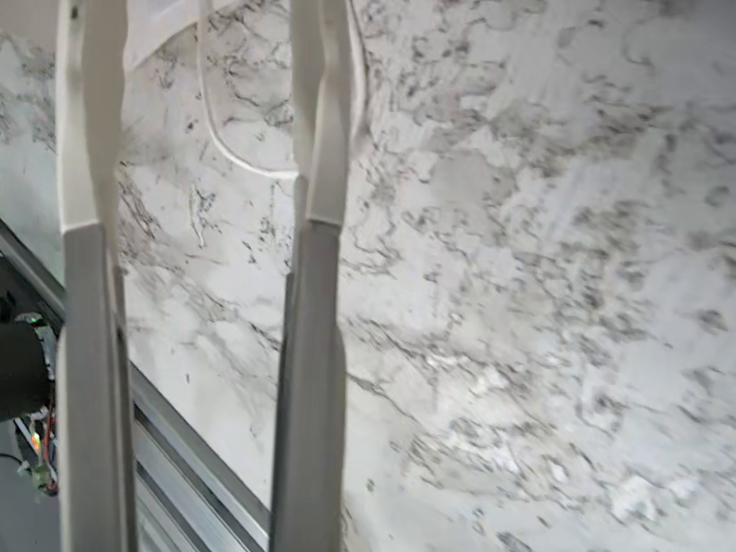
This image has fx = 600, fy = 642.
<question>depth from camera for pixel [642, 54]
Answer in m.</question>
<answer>0.194 m</answer>
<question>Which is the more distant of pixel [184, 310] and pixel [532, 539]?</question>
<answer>pixel [184, 310]</answer>
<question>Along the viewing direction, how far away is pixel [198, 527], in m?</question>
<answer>0.316 m</answer>
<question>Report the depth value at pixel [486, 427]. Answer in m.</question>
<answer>0.226 m</answer>
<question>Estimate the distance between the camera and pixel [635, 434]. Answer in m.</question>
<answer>0.203 m</answer>
